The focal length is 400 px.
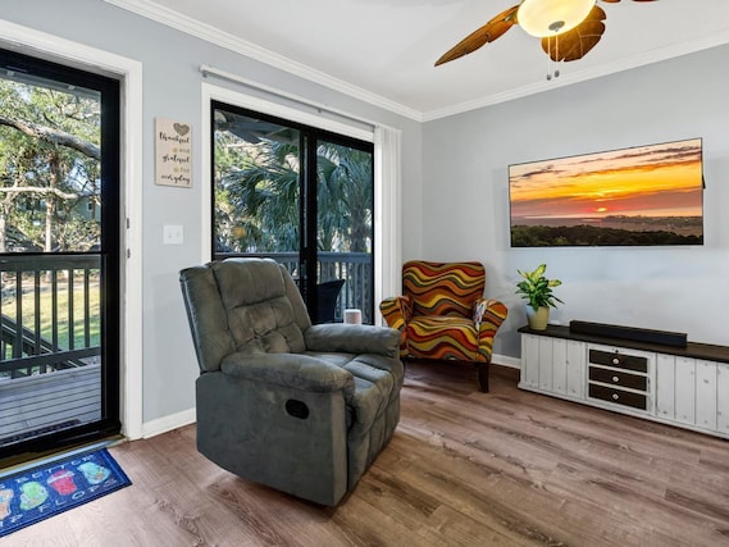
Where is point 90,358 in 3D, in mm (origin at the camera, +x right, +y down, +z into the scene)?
(-1974, 608, 2850)

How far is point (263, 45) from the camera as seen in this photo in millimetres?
2736

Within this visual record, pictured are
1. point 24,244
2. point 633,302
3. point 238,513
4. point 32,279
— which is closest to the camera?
point 238,513

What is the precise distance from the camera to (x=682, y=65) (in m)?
2.86

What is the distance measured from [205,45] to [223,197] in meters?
0.95

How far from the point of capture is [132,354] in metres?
2.26

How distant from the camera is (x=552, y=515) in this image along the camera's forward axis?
1.68m

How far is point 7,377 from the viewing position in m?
2.63

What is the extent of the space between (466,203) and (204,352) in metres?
2.93

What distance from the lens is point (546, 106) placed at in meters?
3.46

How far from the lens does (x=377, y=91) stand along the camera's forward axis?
357 cm

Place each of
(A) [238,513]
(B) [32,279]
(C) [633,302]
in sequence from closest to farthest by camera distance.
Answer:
(A) [238,513] < (B) [32,279] < (C) [633,302]

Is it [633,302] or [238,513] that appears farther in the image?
[633,302]

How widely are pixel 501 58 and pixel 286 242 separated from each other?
6.88 feet

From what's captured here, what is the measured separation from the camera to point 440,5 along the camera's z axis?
2.33m

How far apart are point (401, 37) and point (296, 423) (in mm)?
2457

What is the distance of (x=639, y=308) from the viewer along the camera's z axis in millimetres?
3079

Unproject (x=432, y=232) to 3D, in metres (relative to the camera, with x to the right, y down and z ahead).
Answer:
(0.70, -0.42, 4.20)

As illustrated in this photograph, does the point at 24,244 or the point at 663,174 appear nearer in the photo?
the point at 24,244

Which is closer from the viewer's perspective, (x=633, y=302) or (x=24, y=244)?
(x=24, y=244)

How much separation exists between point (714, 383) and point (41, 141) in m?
4.06

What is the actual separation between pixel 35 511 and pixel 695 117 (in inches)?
170

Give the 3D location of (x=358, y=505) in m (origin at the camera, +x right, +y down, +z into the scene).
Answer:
(-0.03, 0.98, 1.71)
